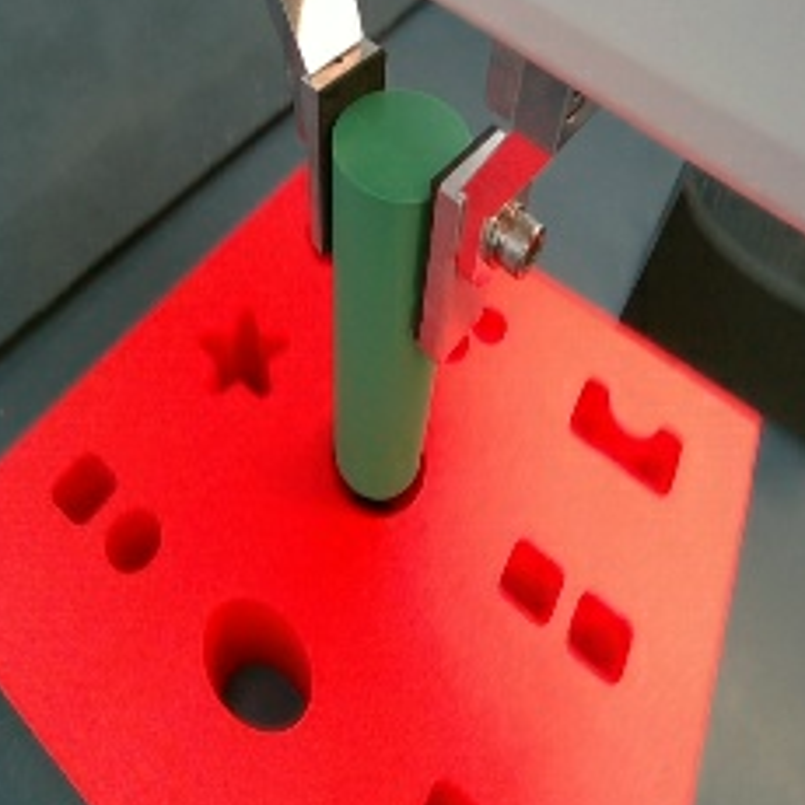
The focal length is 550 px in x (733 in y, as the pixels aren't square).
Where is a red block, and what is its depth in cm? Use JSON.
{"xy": [533, 638], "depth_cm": 17.6}
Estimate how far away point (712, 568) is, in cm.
19.3
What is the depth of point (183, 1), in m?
0.338
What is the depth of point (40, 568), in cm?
17.5
